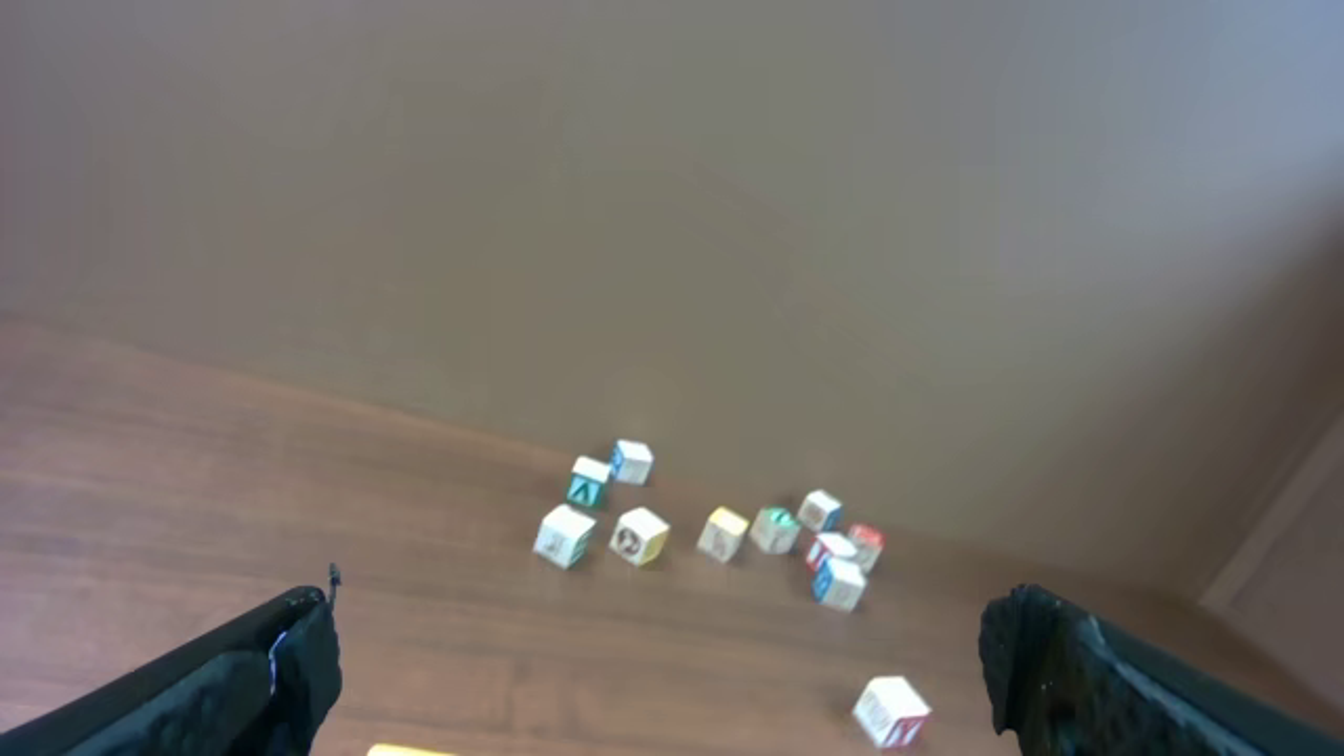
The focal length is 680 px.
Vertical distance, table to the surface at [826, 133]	35.5 cm.
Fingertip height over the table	23.9 cm.
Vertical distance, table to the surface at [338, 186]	17.8 cm.
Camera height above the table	29.8 cm.
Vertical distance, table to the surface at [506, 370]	6.3 cm.
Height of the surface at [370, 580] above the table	0.0 cm.
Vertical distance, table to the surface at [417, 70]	28.1 cm.
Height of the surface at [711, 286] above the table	19.7 cm.
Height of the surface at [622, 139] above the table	28.9 cm.
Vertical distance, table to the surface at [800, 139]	34.3 cm.
